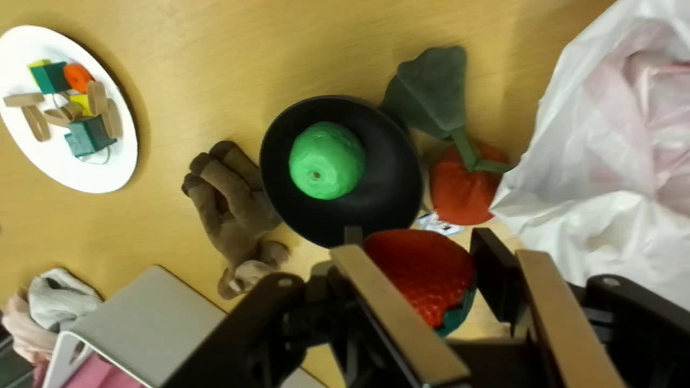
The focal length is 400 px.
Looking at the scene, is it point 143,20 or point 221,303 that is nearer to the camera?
point 143,20

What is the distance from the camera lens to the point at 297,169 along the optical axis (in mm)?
396

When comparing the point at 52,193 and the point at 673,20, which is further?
the point at 52,193

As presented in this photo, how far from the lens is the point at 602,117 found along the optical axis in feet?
1.039

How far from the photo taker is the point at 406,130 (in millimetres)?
392

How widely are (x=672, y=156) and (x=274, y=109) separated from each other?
0.386m

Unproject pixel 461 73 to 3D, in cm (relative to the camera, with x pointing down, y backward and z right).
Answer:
(-11.0, -35.6, 10.3)

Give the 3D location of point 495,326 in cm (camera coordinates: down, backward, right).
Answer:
(16.3, -49.6, 18.6)

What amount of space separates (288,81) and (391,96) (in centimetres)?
11.9

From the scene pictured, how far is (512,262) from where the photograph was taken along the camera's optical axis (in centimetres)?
13.6

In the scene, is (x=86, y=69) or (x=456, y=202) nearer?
(x=456, y=202)

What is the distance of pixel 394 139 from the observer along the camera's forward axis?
1.368 ft

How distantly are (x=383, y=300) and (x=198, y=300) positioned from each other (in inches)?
23.58

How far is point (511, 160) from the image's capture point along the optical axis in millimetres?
400

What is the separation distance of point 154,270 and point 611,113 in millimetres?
628

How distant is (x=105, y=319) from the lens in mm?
532

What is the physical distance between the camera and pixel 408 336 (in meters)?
0.085
